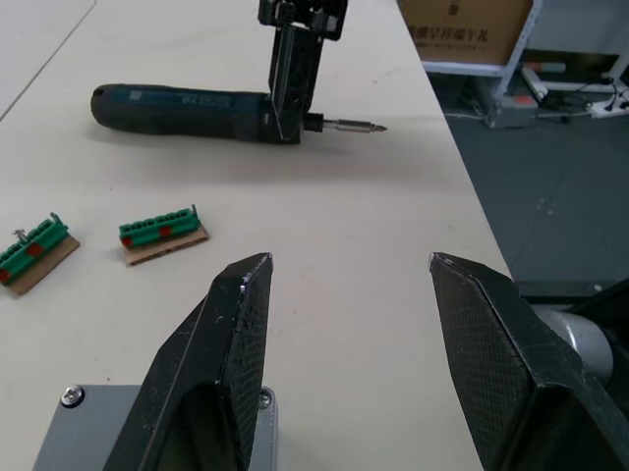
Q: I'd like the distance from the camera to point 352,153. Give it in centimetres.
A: 31.9 centimetres
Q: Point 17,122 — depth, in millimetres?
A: 327 millimetres
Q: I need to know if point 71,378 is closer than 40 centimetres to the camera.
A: yes
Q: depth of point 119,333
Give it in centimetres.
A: 21.1 centimetres
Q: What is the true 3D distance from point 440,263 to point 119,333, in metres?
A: 0.189 metres
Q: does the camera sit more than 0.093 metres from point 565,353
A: no
